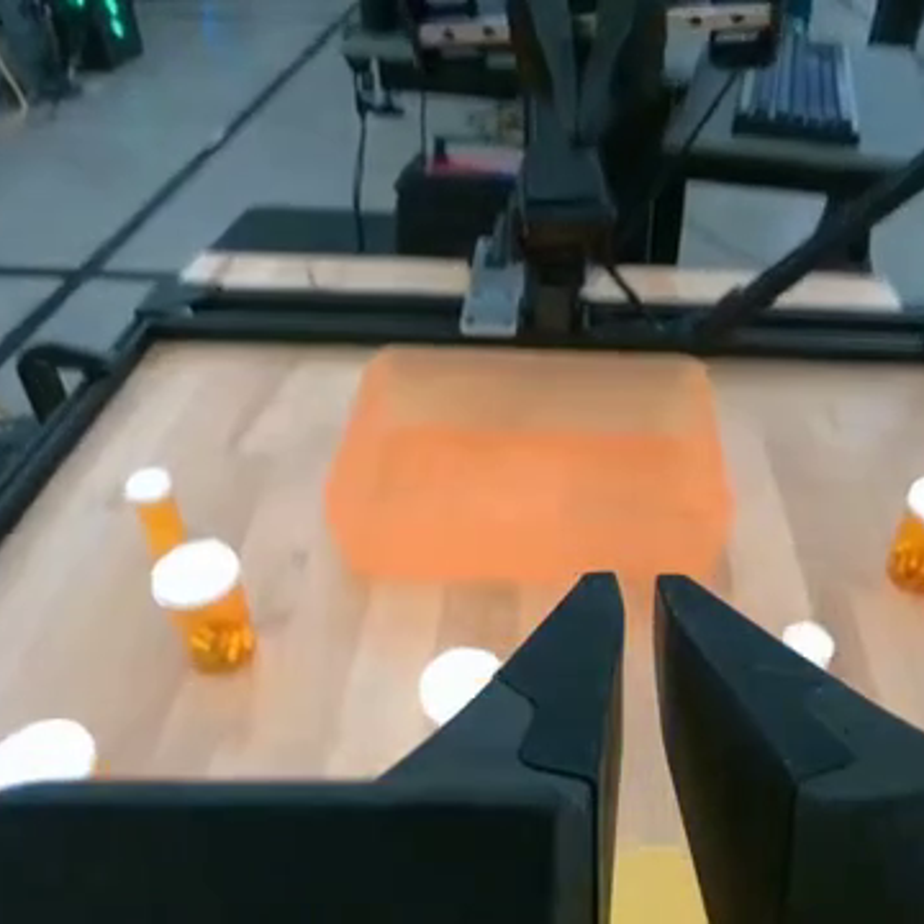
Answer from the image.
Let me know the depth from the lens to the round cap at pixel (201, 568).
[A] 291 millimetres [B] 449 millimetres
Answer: [B] 449 millimetres
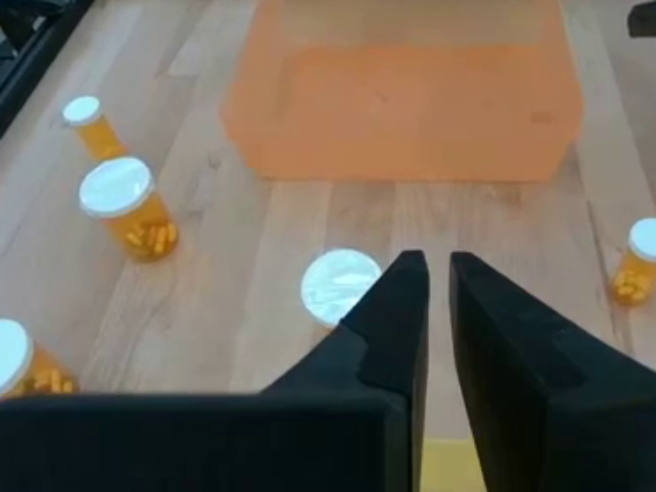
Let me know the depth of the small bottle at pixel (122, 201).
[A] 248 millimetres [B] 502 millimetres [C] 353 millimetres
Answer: [C] 353 millimetres
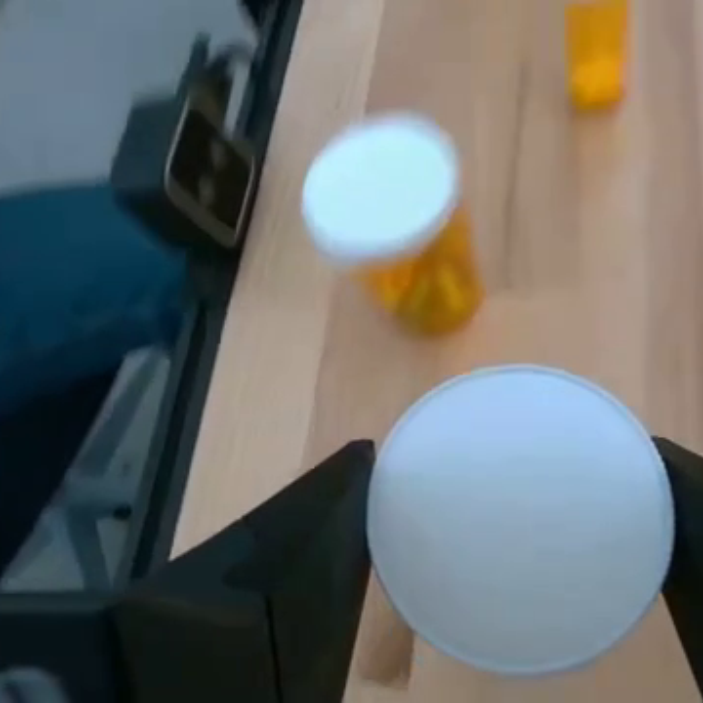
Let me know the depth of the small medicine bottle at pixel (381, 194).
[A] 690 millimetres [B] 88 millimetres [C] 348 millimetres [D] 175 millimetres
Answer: [D] 175 millimetres
